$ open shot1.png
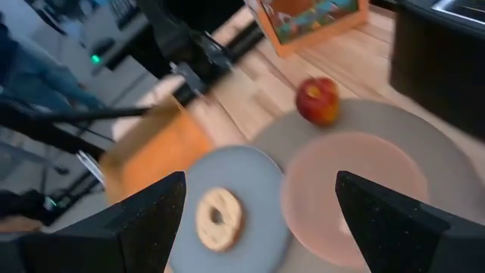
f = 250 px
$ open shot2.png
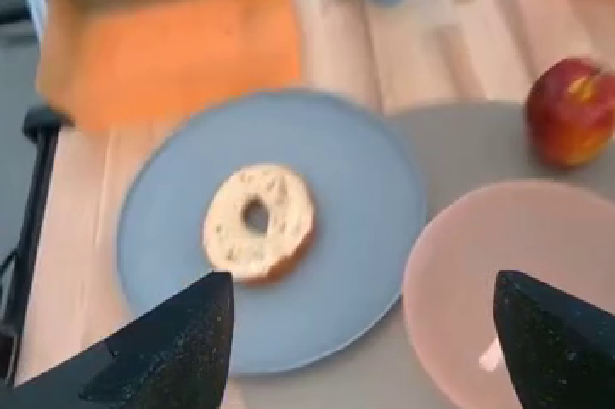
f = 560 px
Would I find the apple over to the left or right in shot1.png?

right

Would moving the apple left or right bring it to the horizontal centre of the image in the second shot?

left

